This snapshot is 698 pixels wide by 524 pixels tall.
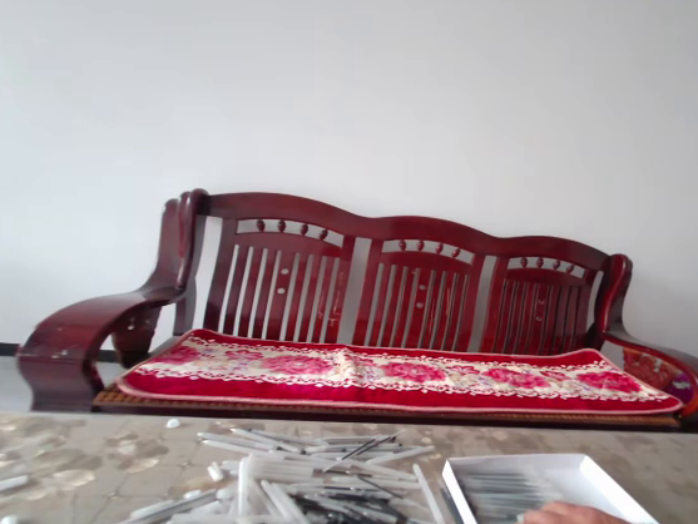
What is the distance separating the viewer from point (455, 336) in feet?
4.692

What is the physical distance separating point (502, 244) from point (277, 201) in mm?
830

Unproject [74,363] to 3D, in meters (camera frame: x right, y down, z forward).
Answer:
(-0.547, 0.279, 0.895)

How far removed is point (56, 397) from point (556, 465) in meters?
1.012

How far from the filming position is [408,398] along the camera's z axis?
3.118 ft

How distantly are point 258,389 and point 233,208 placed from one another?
2.678 ft

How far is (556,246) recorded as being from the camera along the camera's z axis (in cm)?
148.5

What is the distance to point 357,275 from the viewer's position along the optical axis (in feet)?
4.753

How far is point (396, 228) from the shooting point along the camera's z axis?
142.2 centimetres

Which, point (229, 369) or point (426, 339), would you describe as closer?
point (229, 369)

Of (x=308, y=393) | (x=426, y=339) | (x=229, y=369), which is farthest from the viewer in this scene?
(x=426, y=339)

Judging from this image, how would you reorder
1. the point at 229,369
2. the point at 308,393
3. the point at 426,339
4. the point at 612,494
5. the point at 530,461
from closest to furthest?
1. the point at 612,494
2. the point at 530,461
3. the point at 308,393
4. the point at 229,369
5. the point at 426,339

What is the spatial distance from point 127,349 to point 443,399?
835 mm

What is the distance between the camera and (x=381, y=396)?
957 mm

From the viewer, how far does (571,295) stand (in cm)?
147.8

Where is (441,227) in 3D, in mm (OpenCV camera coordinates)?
(341, -167, 1436)

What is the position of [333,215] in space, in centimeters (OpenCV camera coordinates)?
(-4.2, -20.8, 145.1)

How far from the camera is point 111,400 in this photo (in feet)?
3.059

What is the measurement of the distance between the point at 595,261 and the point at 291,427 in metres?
1.457

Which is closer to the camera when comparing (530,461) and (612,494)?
(612,494)

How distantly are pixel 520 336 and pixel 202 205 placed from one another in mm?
1292

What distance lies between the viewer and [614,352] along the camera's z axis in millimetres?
1385
